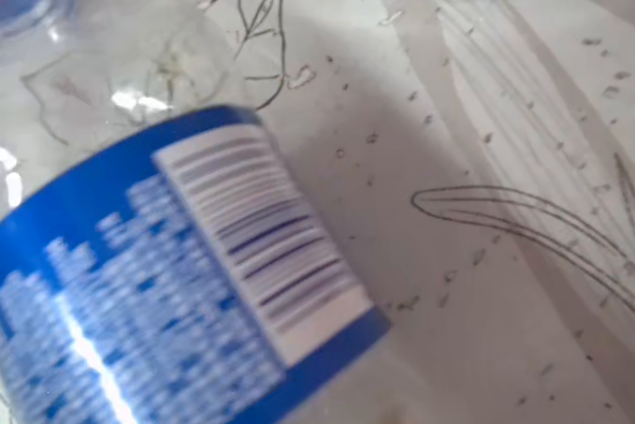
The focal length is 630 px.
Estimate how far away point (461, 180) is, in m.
0.133
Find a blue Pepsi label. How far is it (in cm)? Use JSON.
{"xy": [164, 299], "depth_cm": 8.0}
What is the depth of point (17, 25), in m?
0.099
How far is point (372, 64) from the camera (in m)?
0.140
